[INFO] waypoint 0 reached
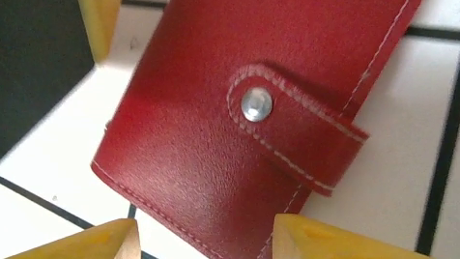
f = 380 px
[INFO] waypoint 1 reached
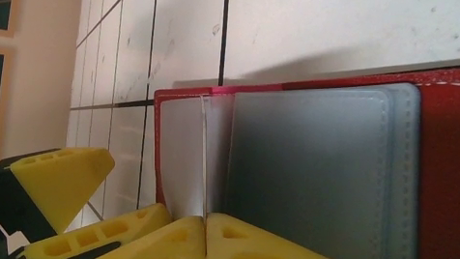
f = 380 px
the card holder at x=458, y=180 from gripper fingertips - 2.2 in
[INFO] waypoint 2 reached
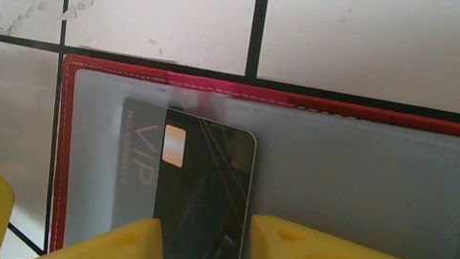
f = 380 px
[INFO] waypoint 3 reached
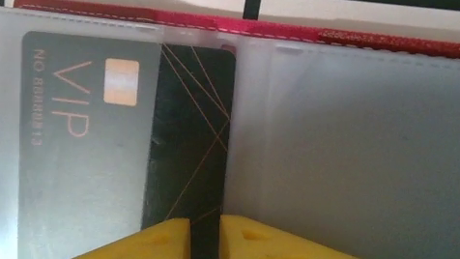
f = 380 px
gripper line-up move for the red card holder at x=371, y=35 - right by 1.3 in and up by 1.9 in
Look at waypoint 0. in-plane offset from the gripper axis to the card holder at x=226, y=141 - right by 0.3 in and up by 0.2 in
